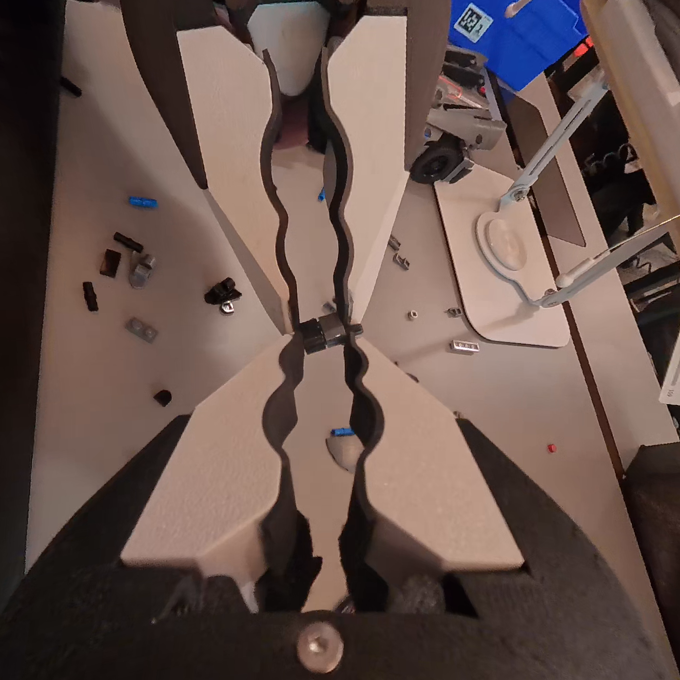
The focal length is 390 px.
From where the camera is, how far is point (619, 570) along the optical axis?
1.180 ft

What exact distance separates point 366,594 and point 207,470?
201 millimetres

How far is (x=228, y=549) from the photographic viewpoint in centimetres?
6.1

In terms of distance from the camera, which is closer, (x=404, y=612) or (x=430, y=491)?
(x=404, y=612)

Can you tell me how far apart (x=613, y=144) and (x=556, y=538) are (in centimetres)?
242.0

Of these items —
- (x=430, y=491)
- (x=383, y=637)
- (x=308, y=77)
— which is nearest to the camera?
(x=383, y=637)

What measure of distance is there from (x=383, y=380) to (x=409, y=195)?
34.0 cm

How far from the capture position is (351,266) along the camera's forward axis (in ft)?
0.469

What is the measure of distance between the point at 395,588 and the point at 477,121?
419mm

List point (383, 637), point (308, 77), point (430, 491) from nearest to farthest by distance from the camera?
1. point (383, 637)
2. point (430, 491)
3. point (308, 77)

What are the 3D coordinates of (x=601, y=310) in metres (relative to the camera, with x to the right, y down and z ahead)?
(0.337, -0.034, 0.530)

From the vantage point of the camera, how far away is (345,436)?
0.260 m

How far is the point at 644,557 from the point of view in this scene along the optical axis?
388 mm

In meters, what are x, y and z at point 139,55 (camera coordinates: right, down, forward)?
(-0.057, -0.080, 0.118)

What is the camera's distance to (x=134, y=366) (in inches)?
8.40

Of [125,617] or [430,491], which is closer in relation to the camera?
[125,617]

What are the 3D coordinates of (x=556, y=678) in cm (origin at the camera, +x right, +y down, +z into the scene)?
(2.6, 4.0, 4.4)

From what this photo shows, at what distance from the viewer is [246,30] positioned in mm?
133

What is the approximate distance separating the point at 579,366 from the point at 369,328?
28.6 cm

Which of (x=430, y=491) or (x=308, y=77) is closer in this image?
(x=430, y=491)

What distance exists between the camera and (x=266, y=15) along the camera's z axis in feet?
0.441

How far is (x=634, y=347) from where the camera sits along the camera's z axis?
1.777ft

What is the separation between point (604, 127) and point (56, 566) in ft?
8.612
